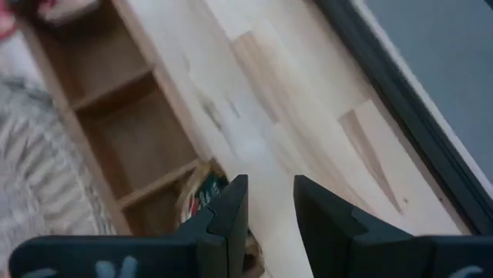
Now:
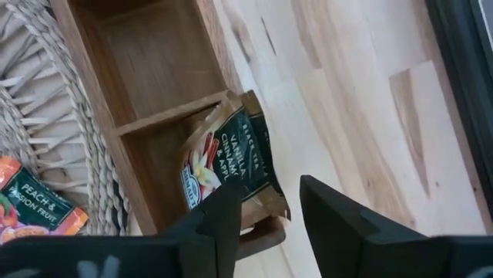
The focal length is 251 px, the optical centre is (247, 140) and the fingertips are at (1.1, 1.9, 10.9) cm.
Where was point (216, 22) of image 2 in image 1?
[184, 107]
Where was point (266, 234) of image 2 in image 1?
[250, 268]
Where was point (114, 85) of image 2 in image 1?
[113, 168]
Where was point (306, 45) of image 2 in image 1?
[264, 106]
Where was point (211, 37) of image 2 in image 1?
[181, 121]
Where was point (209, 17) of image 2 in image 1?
[178, 105]
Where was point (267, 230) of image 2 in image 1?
[250, 266]
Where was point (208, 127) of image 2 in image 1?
[189, 189]
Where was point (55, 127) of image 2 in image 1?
[69, 210]
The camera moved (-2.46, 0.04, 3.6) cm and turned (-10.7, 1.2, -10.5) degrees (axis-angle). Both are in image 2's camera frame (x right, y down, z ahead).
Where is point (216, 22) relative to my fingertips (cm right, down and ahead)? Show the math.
Same point in image 1: (184, 107)
Lens distortion: small
Without the rotation = (184, 107) rotated by (10.7, -1.2, 10.5) degrees = (187, 45)
Disparity in x = 187 - 216 = -29 px
Pixels from centre = 187 - 247 = -60 px
Depth = (focal length × move right - pixels from centre × move ahead) / disparity = (251 × (-2.46) - (-60) × 3.6) / (-29) = (-617.46 - (-216)) / (-29) = -401.46 / (-29) = 13.8 cm
Right of the camera = (x - centre x) × depth / focal length = (216 - 247) × 13.8 / 251 = -1.7 cm
Down from the camera = (y - centre y) × depth / focal length = (22 - 140) × 13.8 / 251 = -6.5 cm
Offset = (right, down, depth) - fingertips = (-1.7, -6.5, 13.8) - (1.1, 1.9, 10.9) = (-2.8, -8.4, 2.9) cm
Between the fingers? no
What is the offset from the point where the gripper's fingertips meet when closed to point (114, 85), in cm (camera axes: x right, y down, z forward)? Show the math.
Same point in image 1: (113, 168)
Lens distortion: small, but there's too little parallax to triangulate reliably
Depth ≈ 15.2 cm
Right of the camera = (x - centre x) × depth / focal length = (114 - 247) × 15.2 / 251 = -8.1 cm
Down from the camera = (y - centre y) × depth / focal length = (85 - 140) × 15.2 / 251 = -3.3 cm
Offset = (right, down, depth) - fingertips = (-8.1, -3.3, 15.2) - (1.1, 1.9, 10.9) = (-9.2, -5.2, 4.3) cm
Between the fingers? no
